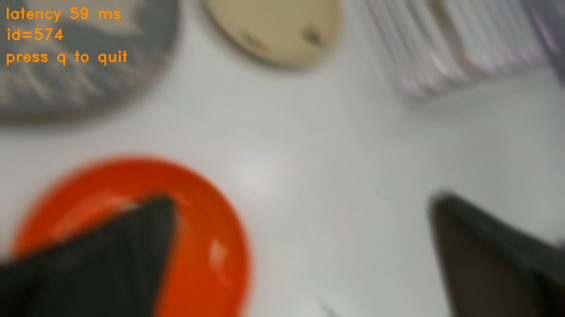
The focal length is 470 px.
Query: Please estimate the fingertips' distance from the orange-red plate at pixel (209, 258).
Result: 214 mm
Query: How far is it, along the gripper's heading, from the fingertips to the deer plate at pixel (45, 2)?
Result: 213 mm
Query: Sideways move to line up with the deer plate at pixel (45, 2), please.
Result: left by 193 mm
